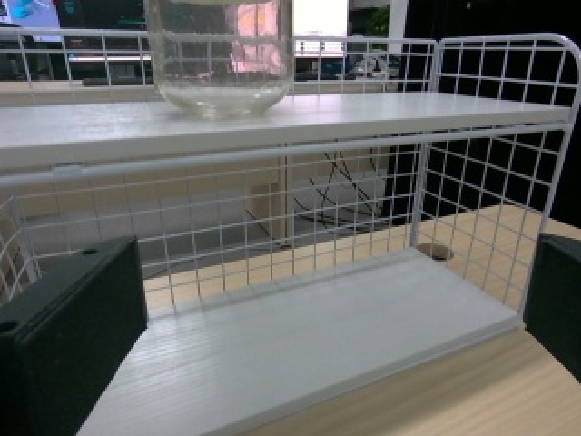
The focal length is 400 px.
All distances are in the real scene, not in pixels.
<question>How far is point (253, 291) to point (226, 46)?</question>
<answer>Around 0.265 m</answer>
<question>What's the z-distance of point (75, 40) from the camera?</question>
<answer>Around 1.573 m</answer>
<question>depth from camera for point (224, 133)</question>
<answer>Around 0.190 m</answer>
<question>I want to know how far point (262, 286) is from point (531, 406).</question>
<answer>Around 0.255 m</answer>
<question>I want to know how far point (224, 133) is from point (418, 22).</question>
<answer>Around 1.435 m</answer>
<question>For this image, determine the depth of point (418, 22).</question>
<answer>Around 1.375 m</answer>
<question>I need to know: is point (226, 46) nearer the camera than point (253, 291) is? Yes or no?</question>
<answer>Yes</answer>
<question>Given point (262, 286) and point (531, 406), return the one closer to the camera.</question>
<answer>Point (531, 406)</answer>
